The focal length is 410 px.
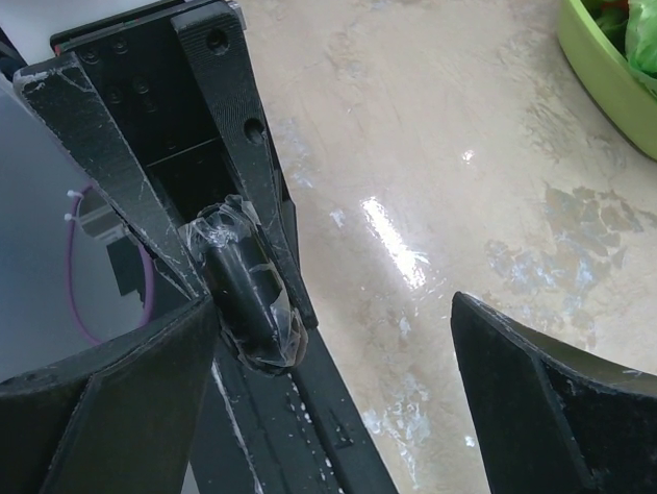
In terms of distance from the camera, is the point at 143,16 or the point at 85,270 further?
the point at 85,270

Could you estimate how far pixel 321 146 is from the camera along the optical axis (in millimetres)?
464

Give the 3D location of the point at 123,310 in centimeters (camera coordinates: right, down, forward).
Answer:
(-21.0, 6.5, 42.1)

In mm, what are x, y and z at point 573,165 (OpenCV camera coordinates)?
(247, -83, 406)

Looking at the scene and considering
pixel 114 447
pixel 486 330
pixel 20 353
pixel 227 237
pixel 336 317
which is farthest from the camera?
pixel 20 353

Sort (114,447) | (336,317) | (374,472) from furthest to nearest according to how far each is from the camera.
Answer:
(336,317)
(374,472)
(114,447)

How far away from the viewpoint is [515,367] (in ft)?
0.303

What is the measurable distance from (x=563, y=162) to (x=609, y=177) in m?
0.045

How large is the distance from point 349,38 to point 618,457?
0.548m

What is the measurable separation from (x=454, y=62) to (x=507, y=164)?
0.492 ft

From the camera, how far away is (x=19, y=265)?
1.522 ft

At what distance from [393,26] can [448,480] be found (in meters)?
0.506

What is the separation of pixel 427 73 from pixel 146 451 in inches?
19.18

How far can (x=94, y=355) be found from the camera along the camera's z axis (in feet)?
0.292

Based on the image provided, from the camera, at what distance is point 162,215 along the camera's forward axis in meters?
0.151

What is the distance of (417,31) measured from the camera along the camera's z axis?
50.6 cm

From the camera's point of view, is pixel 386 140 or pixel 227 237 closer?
pixel 227 237

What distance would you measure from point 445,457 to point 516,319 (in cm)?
13.4

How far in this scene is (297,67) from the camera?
1.691 feet

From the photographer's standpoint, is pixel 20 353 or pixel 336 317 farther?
pixel 20 353

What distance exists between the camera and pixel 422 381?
0.354 metres

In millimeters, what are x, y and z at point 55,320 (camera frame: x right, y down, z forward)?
(-286, 77, 430)

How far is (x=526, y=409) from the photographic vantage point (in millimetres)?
87
